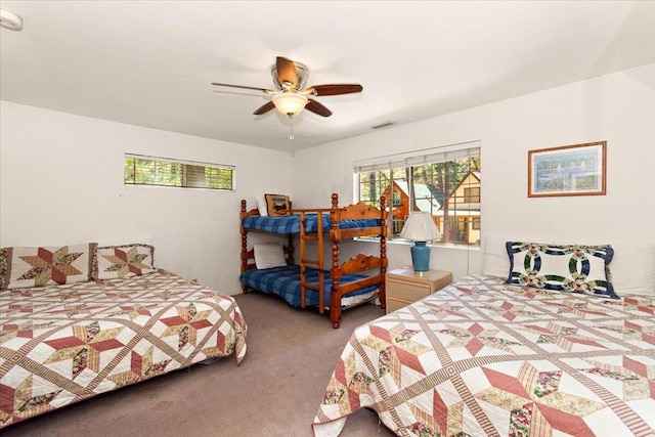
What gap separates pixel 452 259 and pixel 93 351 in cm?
312

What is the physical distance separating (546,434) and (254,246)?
13.0 feet

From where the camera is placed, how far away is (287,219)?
3.61 m

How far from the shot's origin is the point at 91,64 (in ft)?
6.98

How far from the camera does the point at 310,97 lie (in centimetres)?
243

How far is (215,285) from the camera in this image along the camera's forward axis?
166 inches

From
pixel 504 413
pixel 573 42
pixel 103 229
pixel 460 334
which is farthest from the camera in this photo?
pixel 103 229

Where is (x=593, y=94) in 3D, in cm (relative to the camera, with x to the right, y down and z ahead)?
(213, -99, 241)

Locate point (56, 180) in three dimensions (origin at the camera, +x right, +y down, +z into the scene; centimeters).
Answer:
(-277, -39, 307)

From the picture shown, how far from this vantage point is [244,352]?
242 centimetres

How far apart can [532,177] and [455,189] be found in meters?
0.76

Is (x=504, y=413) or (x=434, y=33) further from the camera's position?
(x=434, y=33)

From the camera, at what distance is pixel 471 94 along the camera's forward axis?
270 cm

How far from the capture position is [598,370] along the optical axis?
1.14 m

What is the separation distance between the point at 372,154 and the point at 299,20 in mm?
2415

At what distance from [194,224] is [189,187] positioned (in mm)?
497

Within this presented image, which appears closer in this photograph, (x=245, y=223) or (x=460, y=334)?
(x=460, y=334)

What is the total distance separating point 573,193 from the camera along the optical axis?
8.23ft

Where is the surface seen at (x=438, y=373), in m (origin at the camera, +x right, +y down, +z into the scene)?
(0.48, 0.67, 1.30)

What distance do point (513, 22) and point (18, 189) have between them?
4266mm

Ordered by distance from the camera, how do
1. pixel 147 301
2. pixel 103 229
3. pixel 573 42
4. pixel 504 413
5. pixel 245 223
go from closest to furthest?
pixel 504 413
pixel 573 42
pixel 147 301
pixel 103 229
pixel 245 223

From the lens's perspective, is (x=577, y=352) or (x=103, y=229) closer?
(x=577, y=352)

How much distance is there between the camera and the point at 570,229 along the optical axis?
8.27ft
